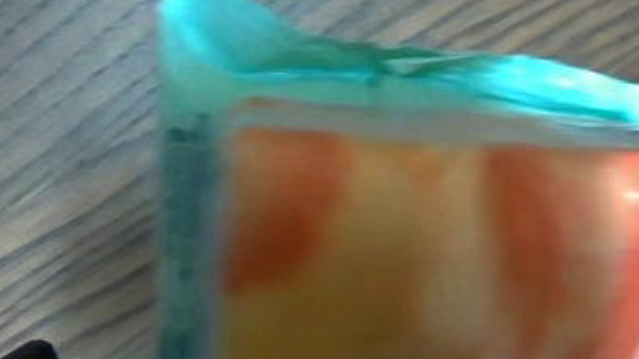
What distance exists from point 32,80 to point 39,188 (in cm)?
3.1

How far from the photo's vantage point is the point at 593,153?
5.4 cm

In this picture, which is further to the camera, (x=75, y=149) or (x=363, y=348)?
(x=75, y=149)

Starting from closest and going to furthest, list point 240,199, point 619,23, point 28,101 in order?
point 240,199 < point 28,101 < point 619,23

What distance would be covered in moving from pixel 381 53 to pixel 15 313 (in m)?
0.134

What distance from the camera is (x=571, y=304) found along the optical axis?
0.176 ft

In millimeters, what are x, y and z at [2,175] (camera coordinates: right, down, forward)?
(-92, -1, 174)

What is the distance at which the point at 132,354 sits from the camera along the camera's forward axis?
18.5 centimetres

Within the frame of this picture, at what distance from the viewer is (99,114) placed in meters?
0.175

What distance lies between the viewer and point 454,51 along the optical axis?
0.611 ft

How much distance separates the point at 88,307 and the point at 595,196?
0.536ft

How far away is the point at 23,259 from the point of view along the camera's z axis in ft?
0.582

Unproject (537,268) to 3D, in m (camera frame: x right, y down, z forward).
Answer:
(0.019, 0.008, 0.053)

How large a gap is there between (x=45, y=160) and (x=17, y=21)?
4.0 cm

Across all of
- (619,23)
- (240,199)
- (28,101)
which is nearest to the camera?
(240,199)

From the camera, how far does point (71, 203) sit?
0.581 feet

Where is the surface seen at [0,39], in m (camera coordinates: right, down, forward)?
(-0.090, -0.040, 0.169)

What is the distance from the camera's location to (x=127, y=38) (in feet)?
0.569

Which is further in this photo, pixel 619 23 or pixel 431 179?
pixel 619 23

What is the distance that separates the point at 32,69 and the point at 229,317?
146 millimetres

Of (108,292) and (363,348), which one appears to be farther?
(108,292)

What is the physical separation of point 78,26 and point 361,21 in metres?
0.082

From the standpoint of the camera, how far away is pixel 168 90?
17.7 centimetres
